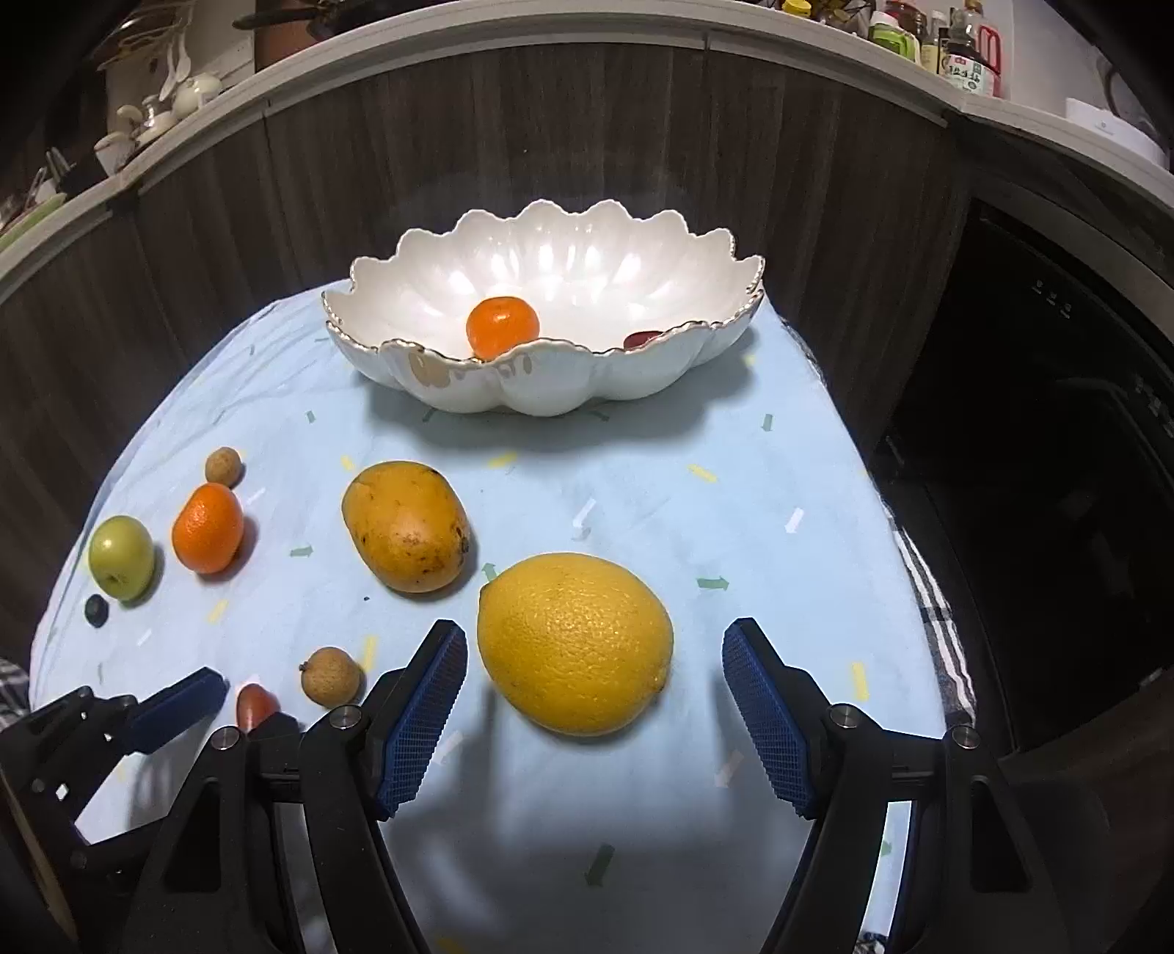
(1) does moving the white scalloped bowl at (601, 273) to the yellow-brown oval fruit at (405, 518) mean bringing it closer to the camera or farther from the camera?
Solution: Closer.
(2) With the gripper camera view in mind, would the lemon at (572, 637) be wider than 100 millimeters? True or false?
Solution: False.
(3) which way does the white scalloped bowl at (601, 273) need to move to get to the yellow-brown oval fruit at (405, 518)? left or right?
Solution: Left.
